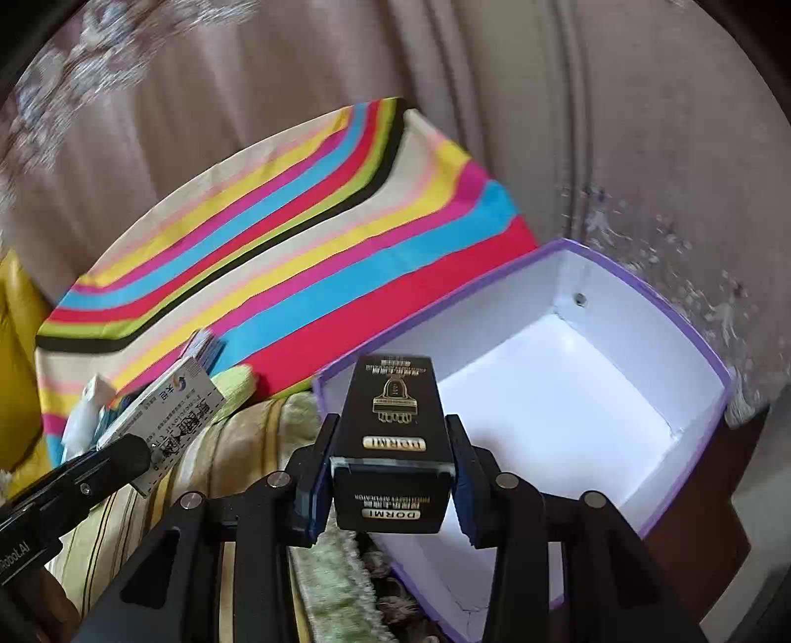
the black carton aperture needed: 3.6cm
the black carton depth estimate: 9.2cm
